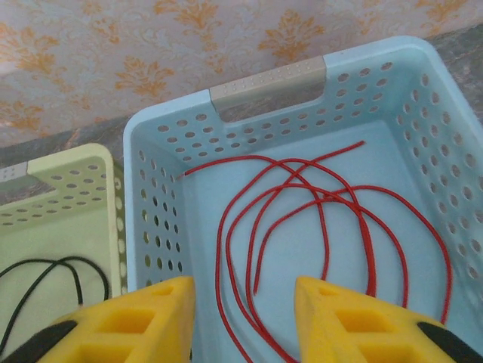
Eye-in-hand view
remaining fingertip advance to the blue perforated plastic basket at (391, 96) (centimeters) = 15.9
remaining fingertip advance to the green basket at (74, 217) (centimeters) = 16.4
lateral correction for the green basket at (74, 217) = left
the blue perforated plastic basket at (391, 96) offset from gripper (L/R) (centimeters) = right 11.1
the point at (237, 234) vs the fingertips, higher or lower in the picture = higher
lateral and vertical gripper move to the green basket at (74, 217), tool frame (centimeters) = left 16.1, down 8.1
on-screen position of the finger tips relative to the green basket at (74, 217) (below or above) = below
